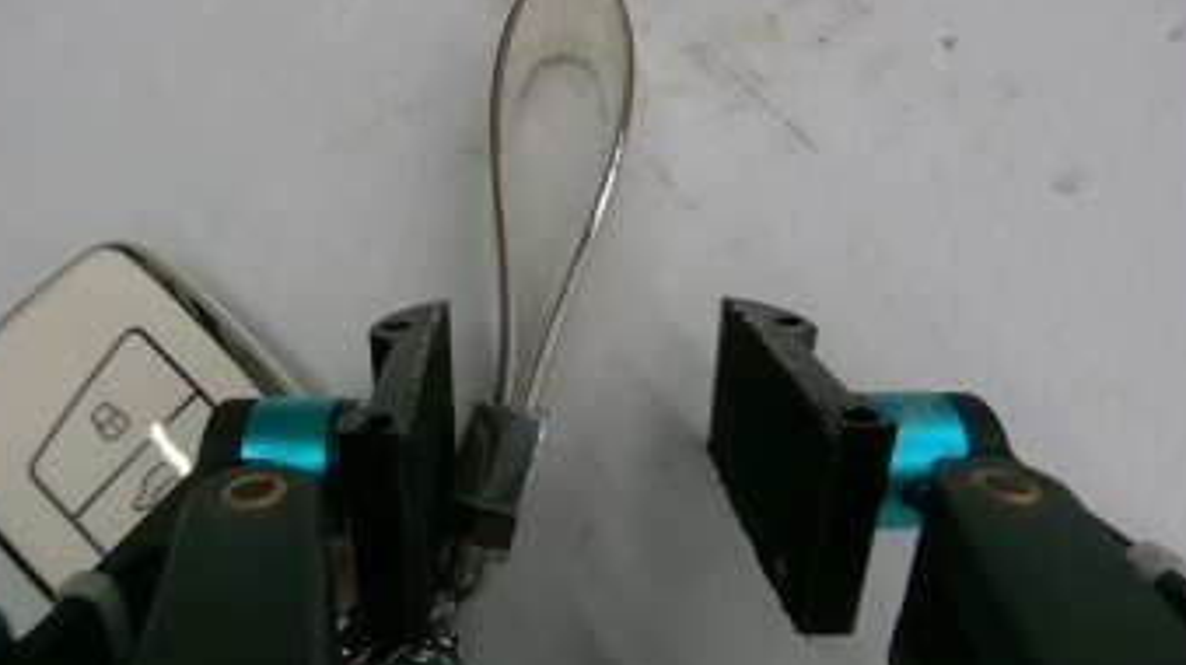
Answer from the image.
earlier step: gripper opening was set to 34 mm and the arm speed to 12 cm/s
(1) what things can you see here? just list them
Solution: car key fob, looped strap with a metal piece, gripper jaws, pale surface
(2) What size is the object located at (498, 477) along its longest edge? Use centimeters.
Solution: 1.7
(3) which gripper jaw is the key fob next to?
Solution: the key fob is next to the left jaw, partly behind that side of the gripper.
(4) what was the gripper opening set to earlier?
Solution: 34 mm
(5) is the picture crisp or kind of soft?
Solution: it's a bit soft and grainy, though the main shapes are still easy to make out.
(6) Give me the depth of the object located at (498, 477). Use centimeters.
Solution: 9.2
